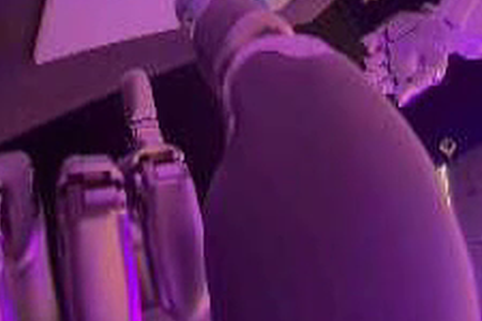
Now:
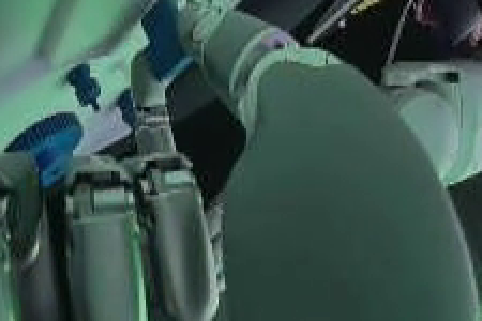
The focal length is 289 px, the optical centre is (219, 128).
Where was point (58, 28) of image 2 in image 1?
out of view
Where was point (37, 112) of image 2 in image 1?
out of view
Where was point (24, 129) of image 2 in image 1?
out of view
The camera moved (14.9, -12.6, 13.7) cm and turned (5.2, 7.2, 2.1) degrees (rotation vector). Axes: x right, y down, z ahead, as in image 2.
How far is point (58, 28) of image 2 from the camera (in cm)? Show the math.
In image 1: out of view, so can't triangulate
Estimated depth ≈ 9.9 cm
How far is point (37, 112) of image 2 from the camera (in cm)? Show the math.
In image 1: out of view, so can't triangulate
Estimated depth ≈ 14.4 cm
